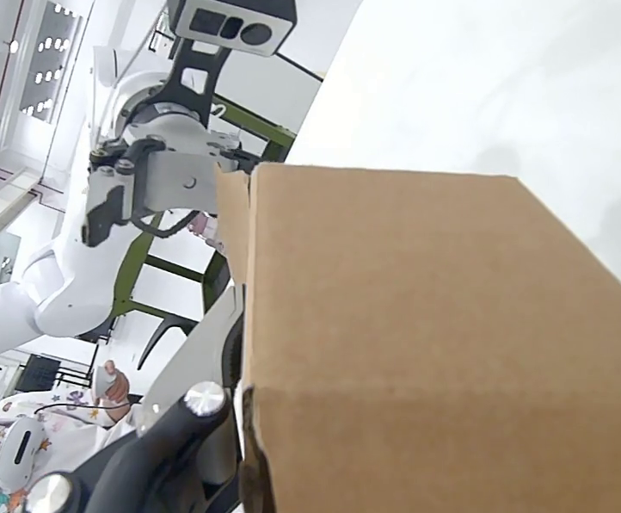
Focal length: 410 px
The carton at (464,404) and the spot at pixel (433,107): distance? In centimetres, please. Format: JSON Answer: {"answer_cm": 37.3}
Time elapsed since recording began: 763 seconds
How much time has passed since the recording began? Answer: 763 seconds have passed since the recording began.
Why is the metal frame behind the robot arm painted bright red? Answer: It's green, not red.
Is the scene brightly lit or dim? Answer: The scene is brightly lit, with the white surface at the upper right looking washed out.
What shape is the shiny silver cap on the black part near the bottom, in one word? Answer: Round
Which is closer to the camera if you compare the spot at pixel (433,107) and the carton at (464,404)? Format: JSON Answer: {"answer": "carton at (464,404)"}
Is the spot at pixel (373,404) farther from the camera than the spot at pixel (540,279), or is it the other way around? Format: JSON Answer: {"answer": "spot at pixel (540,279)"}
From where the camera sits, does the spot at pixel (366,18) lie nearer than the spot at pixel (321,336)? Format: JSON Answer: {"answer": false}
